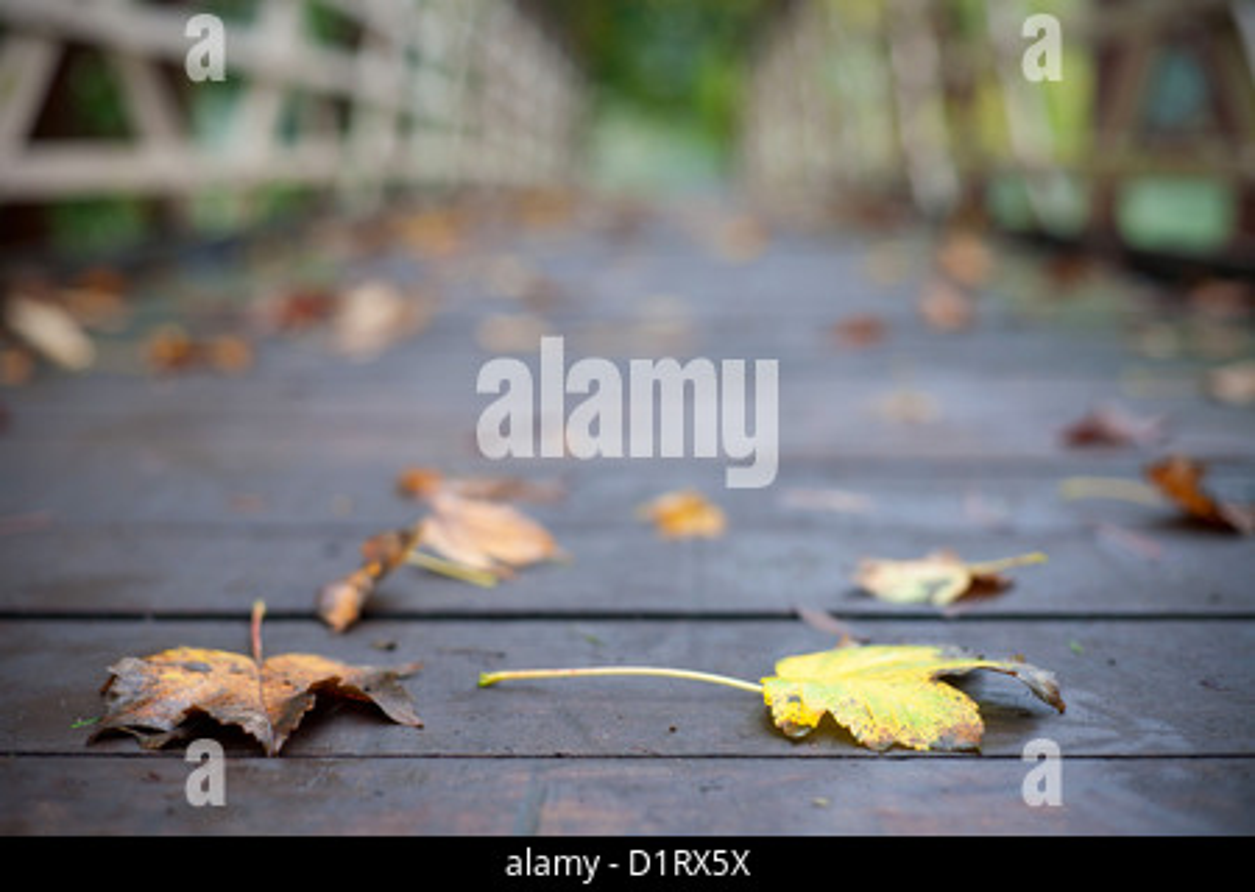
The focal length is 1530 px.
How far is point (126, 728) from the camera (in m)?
0.46
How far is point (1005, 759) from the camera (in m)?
0.44
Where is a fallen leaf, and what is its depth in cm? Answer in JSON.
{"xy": [854, 689], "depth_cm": 46.1}
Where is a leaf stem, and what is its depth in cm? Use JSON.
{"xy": [620, 670], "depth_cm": 49.0}
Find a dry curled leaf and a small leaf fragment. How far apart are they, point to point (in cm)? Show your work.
Dry curled leaf: at (241, 692), depth ≈ 46.9 cm
Small leaf fragment: at (935, 578), depth ≈ 56.9 cm
Gap in the image plane ≈ 23.4 cm
Depth gap = 56.9 − 46.9 = 10.0 cm
Distance = √(gap in the image plane² + depth gap²) = √(23.4² + 10.0²) = 25.4 cm
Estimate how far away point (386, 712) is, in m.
0.46
